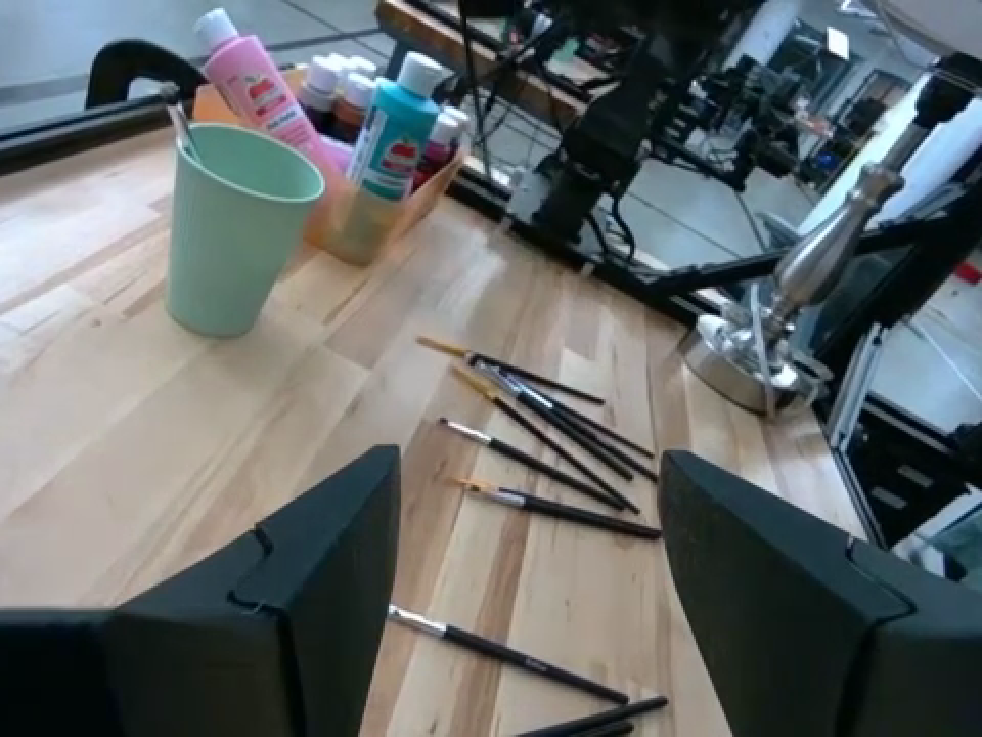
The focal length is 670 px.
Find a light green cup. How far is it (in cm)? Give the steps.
Pixel: (217, 295)
Edges: (178, 321), (266, 138)
Apparent size = sqrt((266 - 178)**2 + (321 - 138)**2) = 203 px
Actual size ~ 12.3 cm
Depth = focal length * actual size / apparent size = 670 * 12.3 / 203 = 40.6 cm
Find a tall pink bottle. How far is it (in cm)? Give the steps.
Pixel: (242, 70)
Edges: (236, 113), (284, 81)
Apparent size = sqrt((284 - 236)**2 + (113 - 81)**2) = 58 px
Actual size ~ 4.5 cm
Depth = focal length * actual size / apparent size = 670 * 4.5 / 58 = 52.0 cm
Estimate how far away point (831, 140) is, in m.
3.940
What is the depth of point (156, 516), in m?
0.299
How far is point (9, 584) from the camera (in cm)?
25.0
